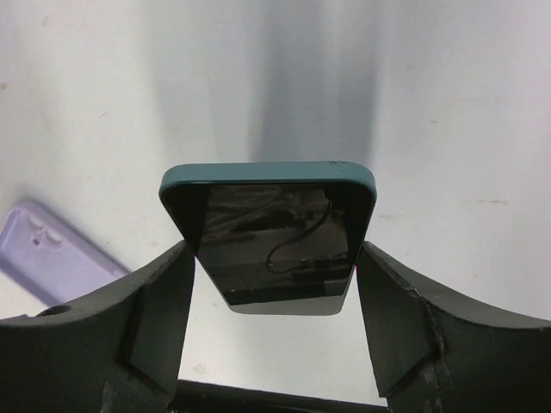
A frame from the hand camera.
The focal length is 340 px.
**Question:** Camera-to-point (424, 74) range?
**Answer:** 17.6 cm

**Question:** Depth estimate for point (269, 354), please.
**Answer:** 26.7 cm

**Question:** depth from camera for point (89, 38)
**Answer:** 20.1 cm

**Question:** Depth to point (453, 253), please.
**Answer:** 20.9 cm

